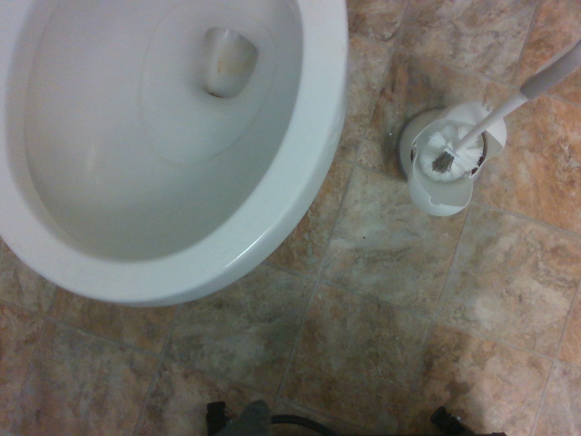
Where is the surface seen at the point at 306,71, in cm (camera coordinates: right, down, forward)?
(1.3, -13.4, 52.4)

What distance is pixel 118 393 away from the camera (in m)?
0.882

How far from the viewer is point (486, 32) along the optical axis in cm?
88.8

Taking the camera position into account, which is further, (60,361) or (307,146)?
(60,361)

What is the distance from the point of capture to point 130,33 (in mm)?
665

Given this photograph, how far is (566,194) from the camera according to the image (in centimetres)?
87.3

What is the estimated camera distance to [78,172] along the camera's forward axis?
61.2 centimetres

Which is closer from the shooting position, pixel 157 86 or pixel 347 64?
pixel 347 64

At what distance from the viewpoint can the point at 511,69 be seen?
88.4cm

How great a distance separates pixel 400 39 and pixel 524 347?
20.61 inches

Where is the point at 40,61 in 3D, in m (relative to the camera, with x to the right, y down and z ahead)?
(-0.264, -0.158, 0.582)

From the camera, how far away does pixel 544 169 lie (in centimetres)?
87.5

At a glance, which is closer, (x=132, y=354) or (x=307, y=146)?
(x=307, y=146)

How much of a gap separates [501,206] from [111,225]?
597mm

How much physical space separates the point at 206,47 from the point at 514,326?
2.060 ft

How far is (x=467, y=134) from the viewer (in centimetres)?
71.5

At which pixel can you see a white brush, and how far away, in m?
(469, 138), 0.710 m

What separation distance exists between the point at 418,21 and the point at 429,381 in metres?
0.573
